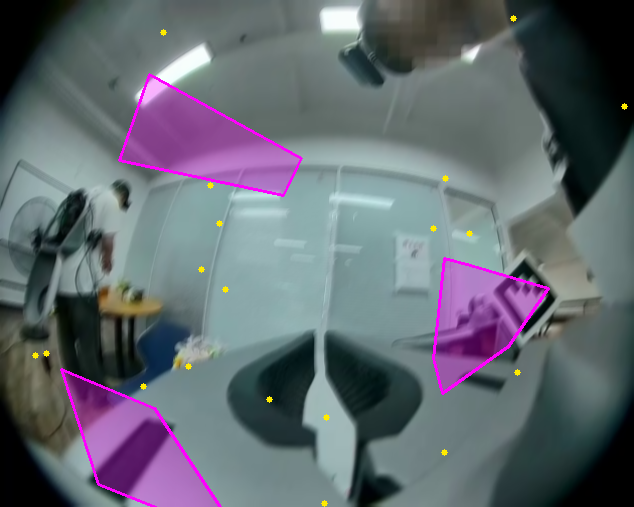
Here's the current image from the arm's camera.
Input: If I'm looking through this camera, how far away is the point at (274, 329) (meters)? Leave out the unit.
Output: 1.2
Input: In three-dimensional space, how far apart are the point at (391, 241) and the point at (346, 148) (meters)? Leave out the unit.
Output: 1.3
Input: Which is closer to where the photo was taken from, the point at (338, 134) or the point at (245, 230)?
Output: point at (245, 230)
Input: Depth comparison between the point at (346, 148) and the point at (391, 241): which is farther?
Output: point at (346, 148)
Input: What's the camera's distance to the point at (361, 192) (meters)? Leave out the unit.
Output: 1.4
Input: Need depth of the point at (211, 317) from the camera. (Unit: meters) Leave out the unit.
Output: 1.3
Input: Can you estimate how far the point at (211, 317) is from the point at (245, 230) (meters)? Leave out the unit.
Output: 1.0
